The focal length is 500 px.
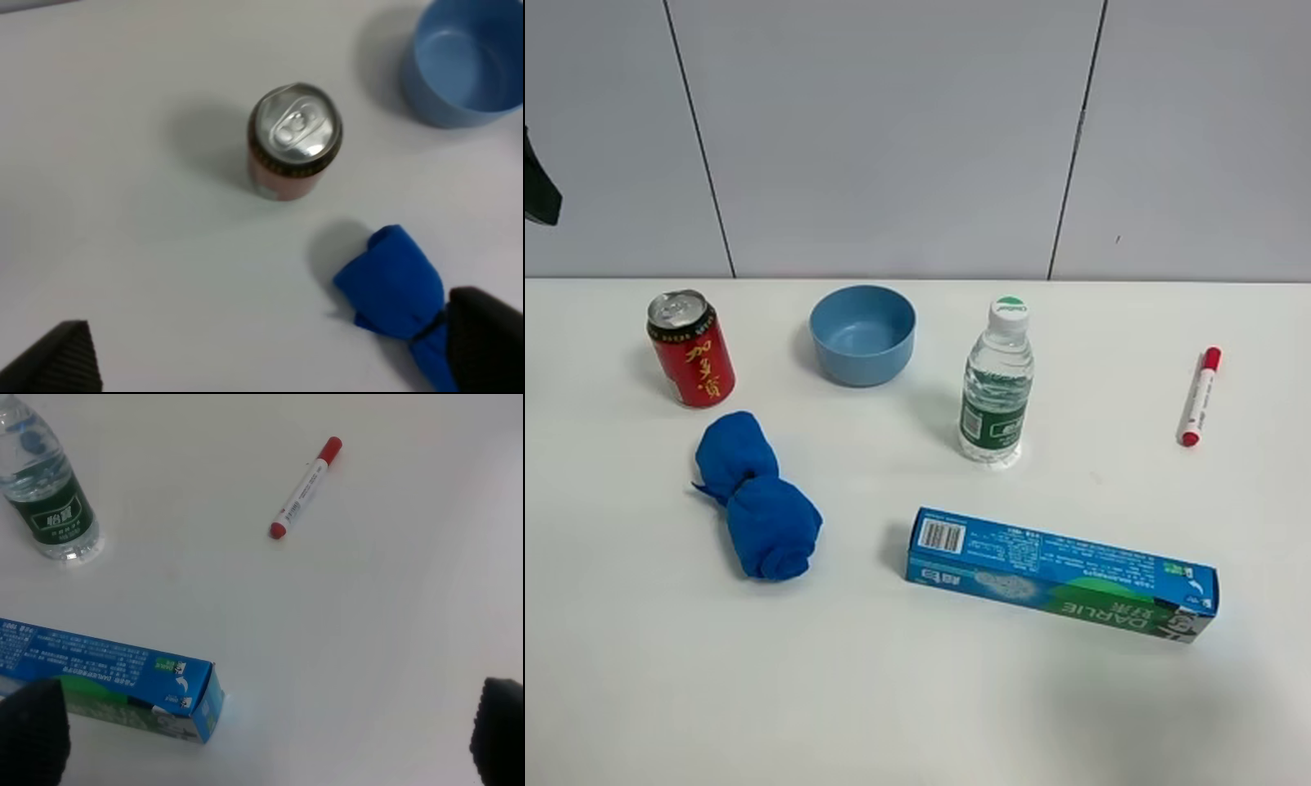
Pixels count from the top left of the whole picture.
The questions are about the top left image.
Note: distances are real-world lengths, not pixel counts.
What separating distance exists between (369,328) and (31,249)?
0.887ft

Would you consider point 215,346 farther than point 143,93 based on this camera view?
No

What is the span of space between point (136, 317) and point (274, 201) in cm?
14.3

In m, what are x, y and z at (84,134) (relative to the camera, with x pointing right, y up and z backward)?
(-0.148, 0.049, -0.421)

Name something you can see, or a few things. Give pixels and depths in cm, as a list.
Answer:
- can (294, 138): 31.3 cm

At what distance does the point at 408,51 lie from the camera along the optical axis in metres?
0.417

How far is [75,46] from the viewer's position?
1.440 feet

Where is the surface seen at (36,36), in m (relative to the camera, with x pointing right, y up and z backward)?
(-0.196, 0.137, -0.439)

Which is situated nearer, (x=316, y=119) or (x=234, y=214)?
(x=316, y=119)

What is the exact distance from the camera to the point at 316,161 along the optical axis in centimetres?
31.6

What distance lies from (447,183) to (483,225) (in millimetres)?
46

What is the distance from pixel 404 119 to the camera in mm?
441

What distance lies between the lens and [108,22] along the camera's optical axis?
44.6cm

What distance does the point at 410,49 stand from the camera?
1.358ft

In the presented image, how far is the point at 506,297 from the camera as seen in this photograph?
0.409 meters

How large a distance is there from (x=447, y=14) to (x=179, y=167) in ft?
0.876

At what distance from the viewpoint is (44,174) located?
411 mm

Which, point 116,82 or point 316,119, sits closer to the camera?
point 316,119
